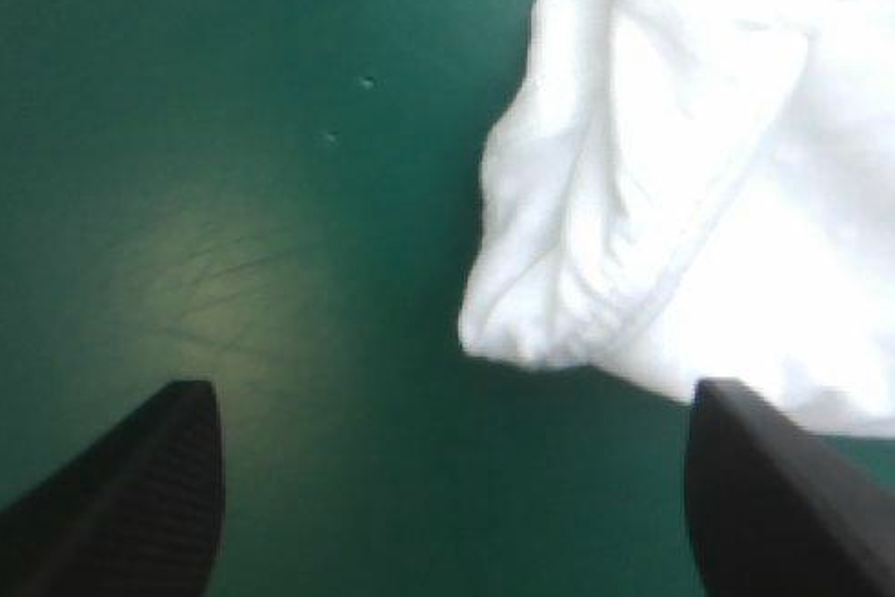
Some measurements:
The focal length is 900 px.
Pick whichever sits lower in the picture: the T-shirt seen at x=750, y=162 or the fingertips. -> the fingertips
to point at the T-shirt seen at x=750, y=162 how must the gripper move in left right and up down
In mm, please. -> right 55 and up 19
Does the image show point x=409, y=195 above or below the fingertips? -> above
